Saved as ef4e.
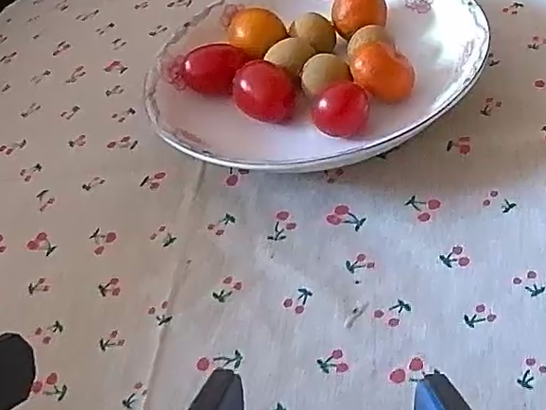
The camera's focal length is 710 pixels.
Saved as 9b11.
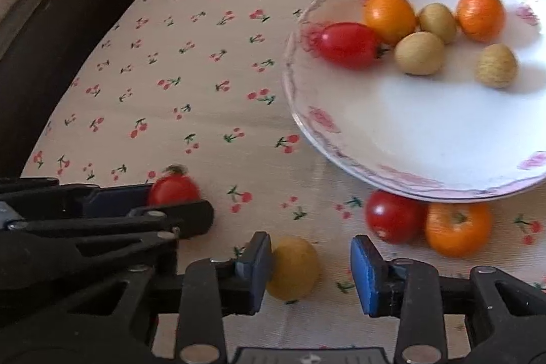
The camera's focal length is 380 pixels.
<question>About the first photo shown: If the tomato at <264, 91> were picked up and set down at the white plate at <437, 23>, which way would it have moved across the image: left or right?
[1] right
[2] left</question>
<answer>1</answer>
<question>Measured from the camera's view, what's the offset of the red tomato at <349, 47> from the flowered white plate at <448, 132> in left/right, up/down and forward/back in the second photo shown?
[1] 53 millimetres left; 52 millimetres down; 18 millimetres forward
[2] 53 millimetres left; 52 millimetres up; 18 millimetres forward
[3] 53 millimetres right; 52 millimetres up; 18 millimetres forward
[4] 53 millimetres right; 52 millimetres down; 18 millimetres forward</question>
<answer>2</answer>
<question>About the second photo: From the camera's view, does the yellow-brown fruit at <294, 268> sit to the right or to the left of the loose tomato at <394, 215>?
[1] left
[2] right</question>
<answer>1</answer>
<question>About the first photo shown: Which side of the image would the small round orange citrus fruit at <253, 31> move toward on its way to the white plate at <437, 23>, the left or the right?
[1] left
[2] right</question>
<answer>2</answer>
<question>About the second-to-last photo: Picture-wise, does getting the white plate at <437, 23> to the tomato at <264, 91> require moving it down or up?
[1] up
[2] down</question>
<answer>2</answer>
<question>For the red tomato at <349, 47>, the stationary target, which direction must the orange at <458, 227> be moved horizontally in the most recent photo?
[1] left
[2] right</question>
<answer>1</answer>
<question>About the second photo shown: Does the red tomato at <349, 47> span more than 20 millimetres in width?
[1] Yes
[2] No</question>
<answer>1</answer>
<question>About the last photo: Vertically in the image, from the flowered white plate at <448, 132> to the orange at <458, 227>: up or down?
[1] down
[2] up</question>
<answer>1</answer>
